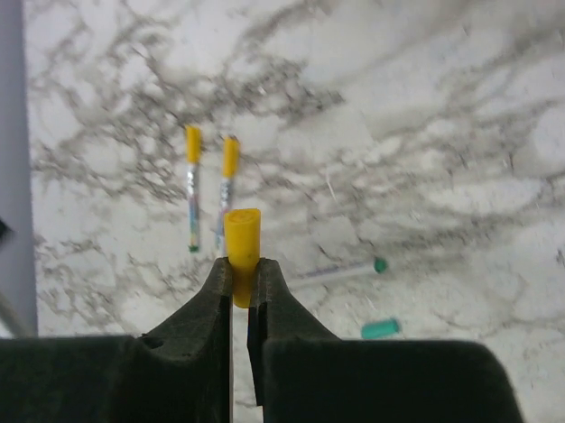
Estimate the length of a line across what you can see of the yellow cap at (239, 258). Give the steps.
Real size: about 1.0 cm
Edge pixels: (228, 258), (259, 258)
Size in the image = 259 - 228 = 31 px
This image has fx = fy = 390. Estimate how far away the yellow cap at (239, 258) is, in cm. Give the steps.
Depth = focal length * real size / size in the image = 390 * 1.0 / 31 = 12.6 cm
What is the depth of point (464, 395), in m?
0.031
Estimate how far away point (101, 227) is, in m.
0.544
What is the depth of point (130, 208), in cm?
50.8
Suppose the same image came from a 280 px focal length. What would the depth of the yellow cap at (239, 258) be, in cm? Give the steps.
Depth = focal length * real size / size in the image = 280 * 1.0 / 31 = 9.0 cm
